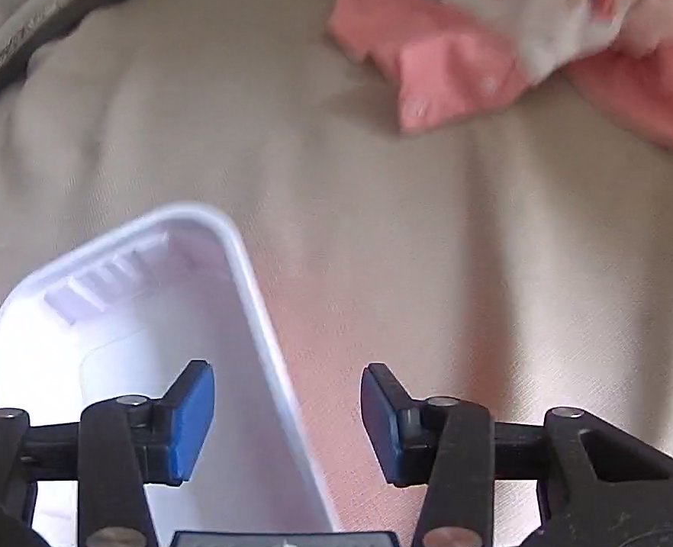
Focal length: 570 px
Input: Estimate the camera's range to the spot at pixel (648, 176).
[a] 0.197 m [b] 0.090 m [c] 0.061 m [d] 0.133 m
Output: a
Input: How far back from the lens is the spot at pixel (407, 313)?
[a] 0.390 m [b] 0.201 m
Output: b
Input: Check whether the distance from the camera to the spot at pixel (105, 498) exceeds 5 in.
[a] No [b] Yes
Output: a
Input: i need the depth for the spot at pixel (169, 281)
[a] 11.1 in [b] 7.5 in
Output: b
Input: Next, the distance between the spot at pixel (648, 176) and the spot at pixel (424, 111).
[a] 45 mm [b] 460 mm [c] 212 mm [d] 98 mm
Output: d
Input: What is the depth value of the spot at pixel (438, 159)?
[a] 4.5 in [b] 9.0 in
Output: b
